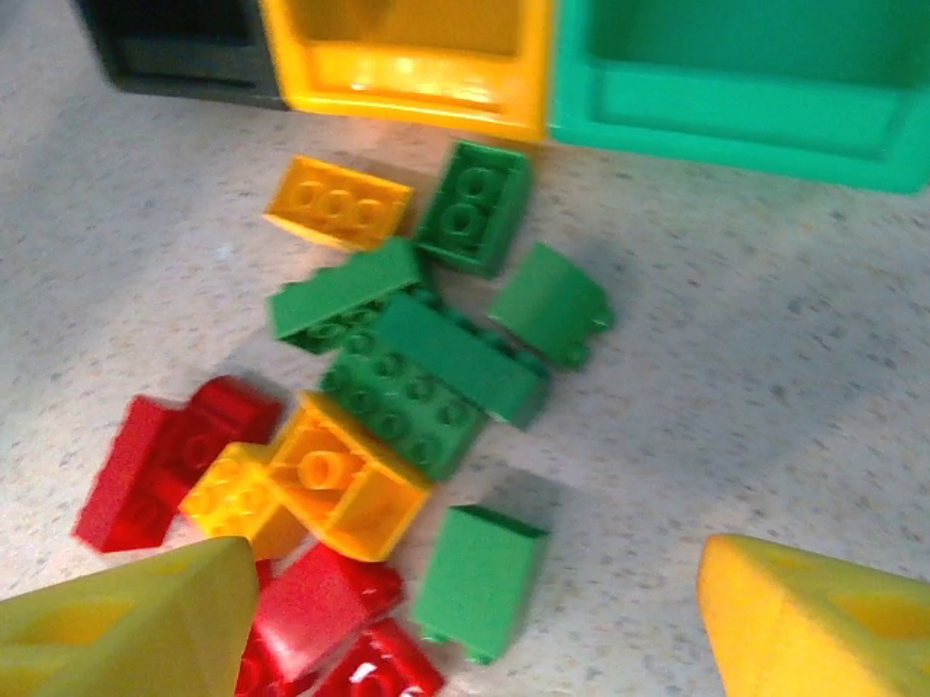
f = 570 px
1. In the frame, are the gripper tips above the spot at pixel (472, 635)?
Yep.
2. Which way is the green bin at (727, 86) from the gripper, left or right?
Right for the green bin at (727, 86).
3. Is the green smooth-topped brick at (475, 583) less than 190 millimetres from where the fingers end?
Yep
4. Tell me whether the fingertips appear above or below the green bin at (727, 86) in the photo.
In the photo, the fingertips are below the green bin at (727, 86).
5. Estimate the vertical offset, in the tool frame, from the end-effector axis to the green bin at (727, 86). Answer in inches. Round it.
Move 3 inches up.
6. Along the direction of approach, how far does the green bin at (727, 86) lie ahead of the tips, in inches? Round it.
Still 5 inches.
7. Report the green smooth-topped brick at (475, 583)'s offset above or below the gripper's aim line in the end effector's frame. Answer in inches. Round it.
The gripper should go 3 inches down.
